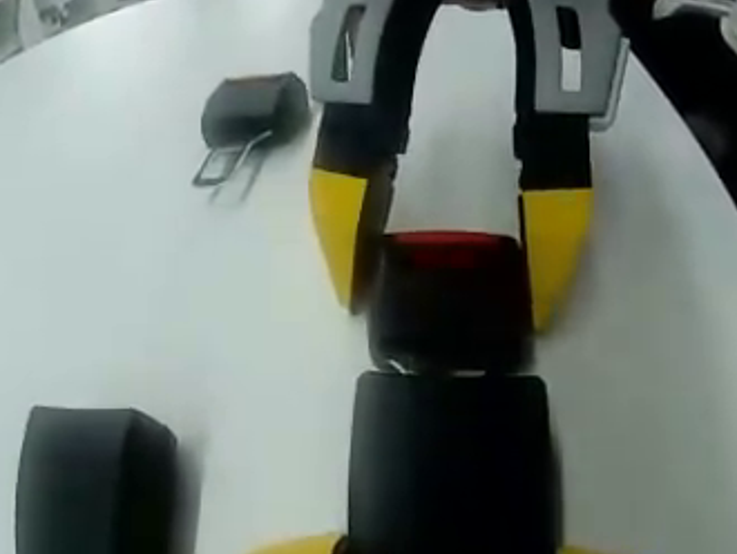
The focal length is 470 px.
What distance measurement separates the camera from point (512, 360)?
139 millimetres

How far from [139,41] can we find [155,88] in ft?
0.54

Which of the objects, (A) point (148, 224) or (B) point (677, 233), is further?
(A) point (148, 224)

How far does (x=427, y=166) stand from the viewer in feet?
0.73

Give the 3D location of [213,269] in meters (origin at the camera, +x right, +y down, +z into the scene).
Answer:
(-0.066, -0.004, 0.193)

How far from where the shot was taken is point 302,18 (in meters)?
0.38

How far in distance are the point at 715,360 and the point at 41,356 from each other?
282 mm

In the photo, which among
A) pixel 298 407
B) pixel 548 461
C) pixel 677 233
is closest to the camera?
pixel 548 461

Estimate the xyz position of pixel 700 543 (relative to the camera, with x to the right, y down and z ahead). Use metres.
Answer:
(0.101, 0.082, 0.102)

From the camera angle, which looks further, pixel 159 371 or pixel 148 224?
pixel 148 224

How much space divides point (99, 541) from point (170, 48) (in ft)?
1.37

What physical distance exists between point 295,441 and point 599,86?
0.14 metres

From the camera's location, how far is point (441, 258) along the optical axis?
150 mm

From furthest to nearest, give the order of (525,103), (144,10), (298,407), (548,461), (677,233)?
(144,10) > (677,233) > (298,407) > (525,103) > (548,461)

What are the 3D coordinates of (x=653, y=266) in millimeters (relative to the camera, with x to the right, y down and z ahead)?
(118, -7, 172)

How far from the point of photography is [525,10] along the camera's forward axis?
4.87 inches

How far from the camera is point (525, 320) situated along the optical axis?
14.3cm

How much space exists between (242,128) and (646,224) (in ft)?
0.67

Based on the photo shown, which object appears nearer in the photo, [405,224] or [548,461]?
[548,461]

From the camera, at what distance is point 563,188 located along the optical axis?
131 mm

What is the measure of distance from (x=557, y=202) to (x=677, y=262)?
0.09 m

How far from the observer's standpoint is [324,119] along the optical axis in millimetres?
153

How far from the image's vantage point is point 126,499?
110 millimetres
